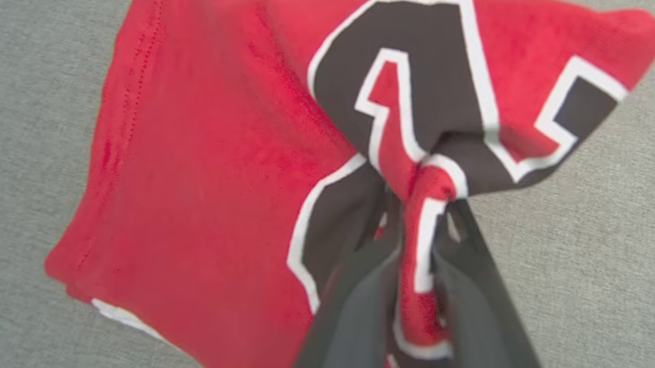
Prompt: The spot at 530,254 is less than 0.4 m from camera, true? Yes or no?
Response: yes

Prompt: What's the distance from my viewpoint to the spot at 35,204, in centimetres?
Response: 24.8 cm

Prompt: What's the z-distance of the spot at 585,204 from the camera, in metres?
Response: 0.232 m

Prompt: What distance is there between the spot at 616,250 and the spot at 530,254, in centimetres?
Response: 5.0 cm

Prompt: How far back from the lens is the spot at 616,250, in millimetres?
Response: 226 mm

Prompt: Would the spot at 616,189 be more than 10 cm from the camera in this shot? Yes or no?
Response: yes

